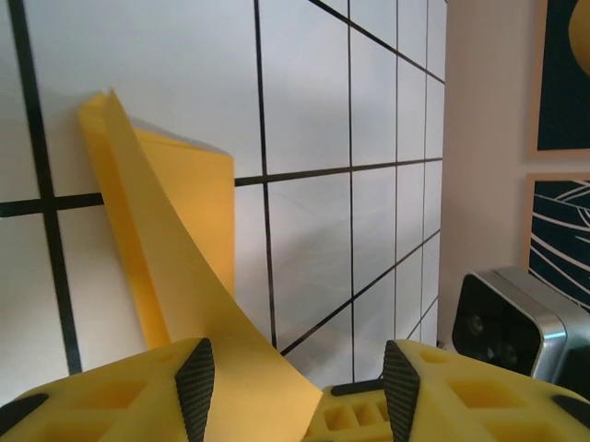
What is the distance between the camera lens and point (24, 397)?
2.51 inches

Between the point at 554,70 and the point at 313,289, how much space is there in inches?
18.40

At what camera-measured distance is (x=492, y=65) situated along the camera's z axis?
49.7cm

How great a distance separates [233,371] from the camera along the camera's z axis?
10.6 cm

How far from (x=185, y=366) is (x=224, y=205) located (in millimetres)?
96

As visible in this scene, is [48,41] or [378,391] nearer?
[48,41]

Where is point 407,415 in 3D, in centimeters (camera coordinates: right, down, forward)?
(2.4, 4.1, 7.6)

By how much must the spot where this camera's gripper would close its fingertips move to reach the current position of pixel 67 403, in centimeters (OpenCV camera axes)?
(-4.0, -0.3, -3.2)

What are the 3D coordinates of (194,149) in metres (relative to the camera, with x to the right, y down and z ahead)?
(-0.040, -0.030, 0.147)

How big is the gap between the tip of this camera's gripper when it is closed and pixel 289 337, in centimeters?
12.4

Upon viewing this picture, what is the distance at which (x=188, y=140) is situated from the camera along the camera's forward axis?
14.4 cm

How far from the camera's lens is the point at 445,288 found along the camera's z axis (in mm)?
576

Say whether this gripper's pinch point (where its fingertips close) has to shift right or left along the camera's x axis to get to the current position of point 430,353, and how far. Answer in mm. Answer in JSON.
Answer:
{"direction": "right", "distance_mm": 29}

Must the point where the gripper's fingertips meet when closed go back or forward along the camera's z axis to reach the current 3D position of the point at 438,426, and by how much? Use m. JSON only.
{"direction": "back", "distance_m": 0.033}

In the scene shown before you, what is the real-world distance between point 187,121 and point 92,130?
0.127 ft

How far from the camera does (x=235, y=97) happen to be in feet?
0.538

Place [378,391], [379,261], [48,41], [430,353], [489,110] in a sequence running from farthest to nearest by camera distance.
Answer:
[489,110] > [379,261] > [378,391] > [48,41] > [430,353]

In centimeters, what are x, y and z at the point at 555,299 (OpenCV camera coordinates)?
(9.5, 2.8, 13.0)

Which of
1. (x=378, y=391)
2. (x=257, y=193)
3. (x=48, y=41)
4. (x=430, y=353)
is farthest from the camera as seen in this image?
(x=257, y=193)

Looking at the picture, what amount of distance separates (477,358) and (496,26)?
0.510m

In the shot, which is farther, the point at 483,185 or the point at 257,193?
the point at 483,185

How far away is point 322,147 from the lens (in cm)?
23.1

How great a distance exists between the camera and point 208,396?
93mm

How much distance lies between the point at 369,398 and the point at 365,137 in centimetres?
19.4

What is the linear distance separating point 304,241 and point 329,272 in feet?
0.133

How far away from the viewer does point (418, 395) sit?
0.070 metres
